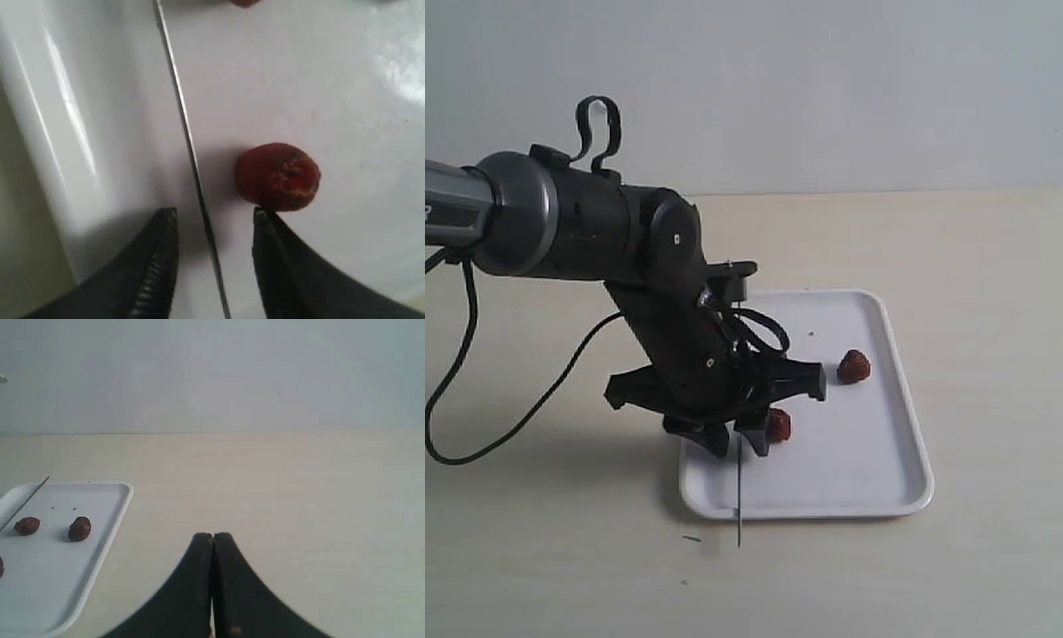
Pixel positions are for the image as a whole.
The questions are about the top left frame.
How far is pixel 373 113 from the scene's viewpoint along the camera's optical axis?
0.448 ft

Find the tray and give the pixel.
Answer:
(345,87)

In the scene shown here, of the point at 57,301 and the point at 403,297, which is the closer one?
the point at 57,301

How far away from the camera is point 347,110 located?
133 mm

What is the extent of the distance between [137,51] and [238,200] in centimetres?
6.7

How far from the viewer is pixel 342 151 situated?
13.7 centimetres

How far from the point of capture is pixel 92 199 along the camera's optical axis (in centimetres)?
11.2

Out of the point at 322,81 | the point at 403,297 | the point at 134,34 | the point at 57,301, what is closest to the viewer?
the point at 57,301

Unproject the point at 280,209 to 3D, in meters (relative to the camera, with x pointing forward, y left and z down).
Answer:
(0.112, -0.024, 0.022)

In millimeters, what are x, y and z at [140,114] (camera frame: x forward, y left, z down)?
(112, 24, -10)

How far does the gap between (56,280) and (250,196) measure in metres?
0.076

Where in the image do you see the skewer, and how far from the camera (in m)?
[187,133], 0.118 m

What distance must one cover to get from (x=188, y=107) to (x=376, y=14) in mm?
81

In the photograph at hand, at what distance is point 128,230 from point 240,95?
6.4 cm

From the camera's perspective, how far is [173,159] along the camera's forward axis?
0.390 feet

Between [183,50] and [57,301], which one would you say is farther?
[183,50]

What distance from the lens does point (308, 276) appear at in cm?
7.4

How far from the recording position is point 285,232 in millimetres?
96

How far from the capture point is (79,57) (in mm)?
104
